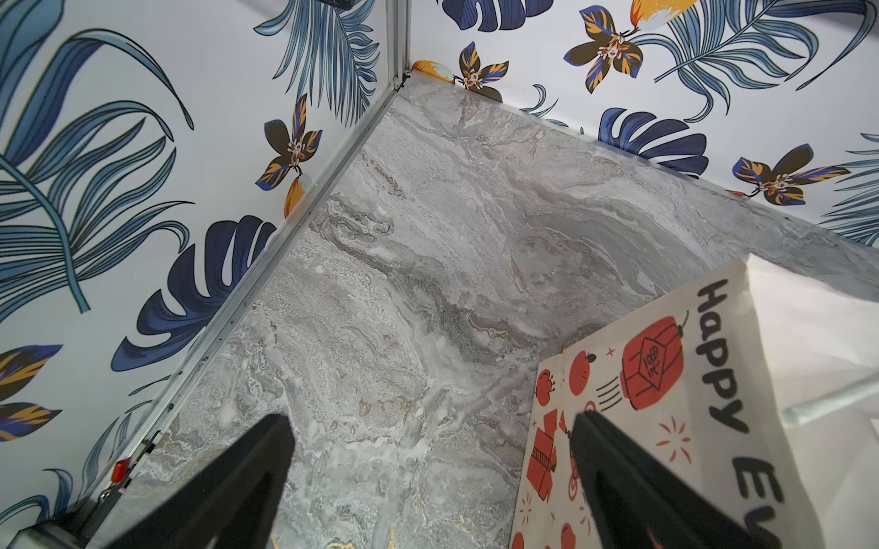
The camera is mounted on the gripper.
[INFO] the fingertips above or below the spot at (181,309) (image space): Below.
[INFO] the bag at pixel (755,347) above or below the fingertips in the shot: Above.
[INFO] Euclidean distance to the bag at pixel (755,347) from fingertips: 0.15 meters.
